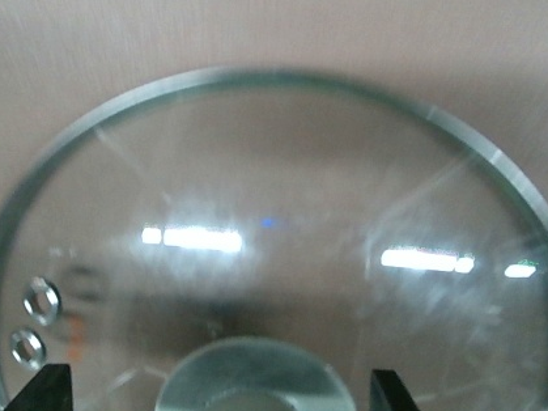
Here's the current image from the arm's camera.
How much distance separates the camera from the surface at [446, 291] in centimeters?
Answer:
About 19.6 centimeters from the camera.
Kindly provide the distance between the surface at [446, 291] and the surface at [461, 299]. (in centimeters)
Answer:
Roughly 0.7 centimeters in a straight line.
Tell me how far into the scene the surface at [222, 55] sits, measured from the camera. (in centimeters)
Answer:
Roughly 17.7 centimeters.
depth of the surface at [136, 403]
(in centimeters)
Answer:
Close to 21.4 centimeters.
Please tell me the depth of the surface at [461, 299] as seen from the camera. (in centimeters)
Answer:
Roughly 19.7 centimeters.
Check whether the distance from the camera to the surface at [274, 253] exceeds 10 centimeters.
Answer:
Yes
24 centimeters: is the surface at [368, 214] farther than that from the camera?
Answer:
No
